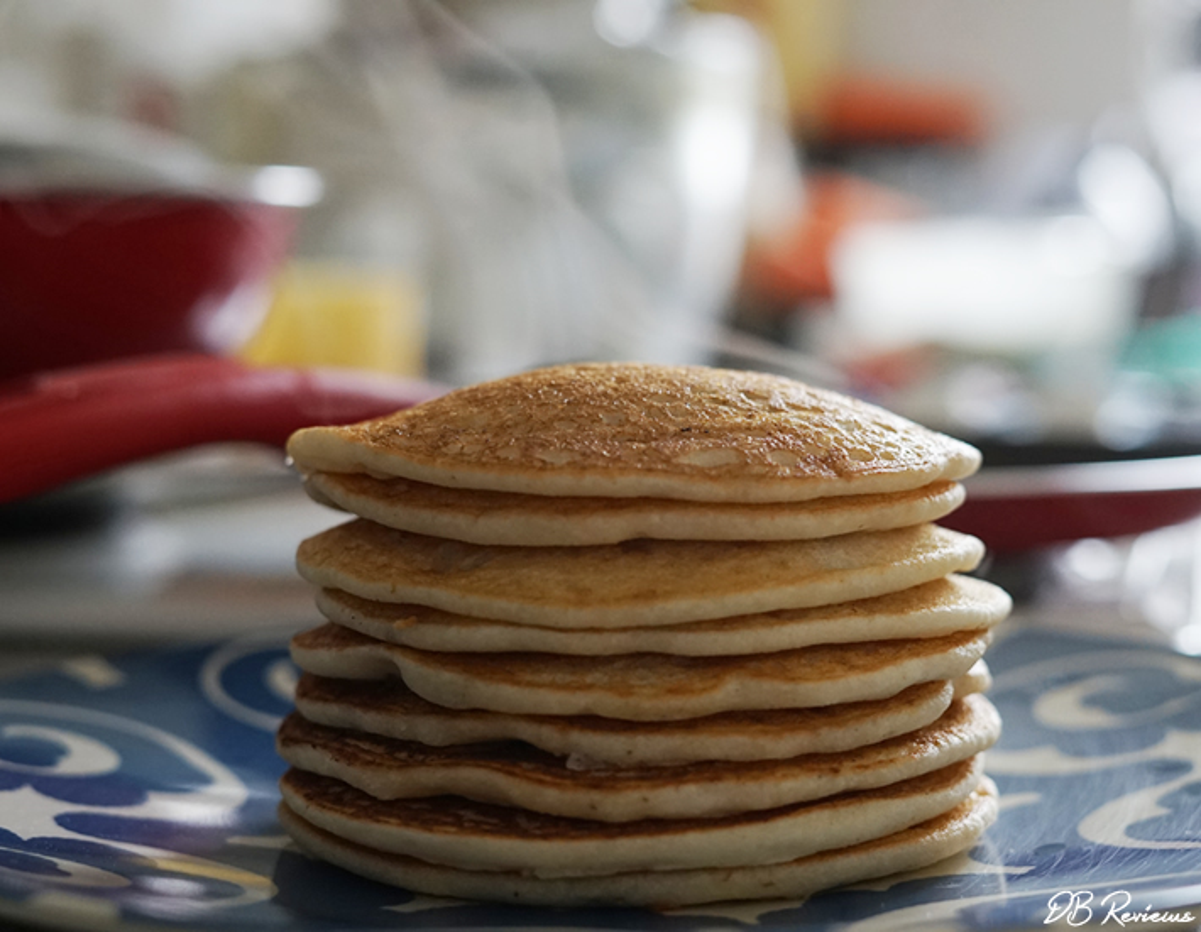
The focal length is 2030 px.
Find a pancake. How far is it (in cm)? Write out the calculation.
Pixel: (628, 782)
Edges: (288, 762), (998, 736)
Size in pixels = sqrt((998 - 288)**2 + (762 - 736)**2) = 710 px
Real size ~ 10.2 cm
Distance = focal length * real size / size in pixels = 2030 * 10.2 / 710 = 29.2 cm
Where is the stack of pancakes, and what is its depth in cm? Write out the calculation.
Pixel: (638, 643)
Edges: (293, 648), (988, 638)
Size in pixels = sqrt((988 - 293)**2 + (648 - 638)**2) = 695 px
Real size ~ 10.1 cm
Distance = focal length * real size / size in pixels = 2030 * 10.1 / 695 = 29.5 cm
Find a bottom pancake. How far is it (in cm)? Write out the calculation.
Pixel: (665, 885)
Edges: (305, 849), (995, 819)
Size in pixels = sqrt((995 - 305)**2 + (849 - 819)**2) = 691 px
Real size ~ 9.8 cm
Distance = focal length * real size / size in pixels = 2030 * 9.8 / 691 = 28.8 cm
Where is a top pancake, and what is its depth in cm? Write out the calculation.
Pixel: (643, 440)
Edges: (293, 435), (978, 455)
Size in pixels = sqrt((978 - 293)**2 + (455 - 435)**2) = 685 px
Real size ~ 10.3 cm
Distance = focal length * real size / size in pixels = 2030 * 10.3 / 685 = 30.5 cm
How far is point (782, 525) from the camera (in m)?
0.293
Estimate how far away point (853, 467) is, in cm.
30.0
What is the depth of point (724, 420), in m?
0.305
